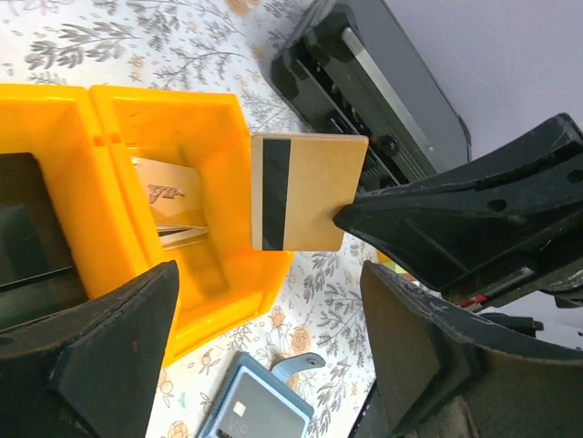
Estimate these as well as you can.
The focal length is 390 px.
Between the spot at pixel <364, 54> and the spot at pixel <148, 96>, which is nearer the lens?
spot at pixel <148, 96>

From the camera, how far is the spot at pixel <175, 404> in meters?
0.288

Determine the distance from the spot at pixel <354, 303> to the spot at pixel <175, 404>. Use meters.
0.255

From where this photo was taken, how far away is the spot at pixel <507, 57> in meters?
0.594

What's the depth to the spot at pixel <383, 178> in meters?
0.529

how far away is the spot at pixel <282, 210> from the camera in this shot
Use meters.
0.210

